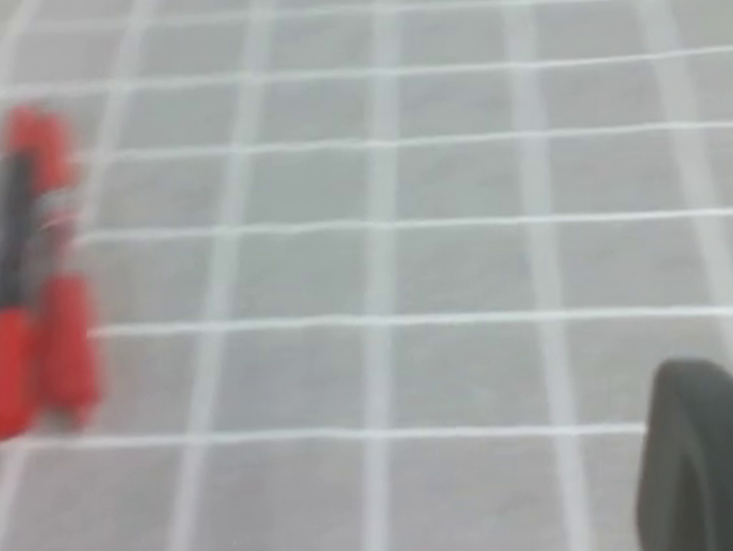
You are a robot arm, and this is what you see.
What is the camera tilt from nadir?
Roughly 43 deg.
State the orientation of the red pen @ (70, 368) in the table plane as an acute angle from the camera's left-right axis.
Roughly 77 deg.
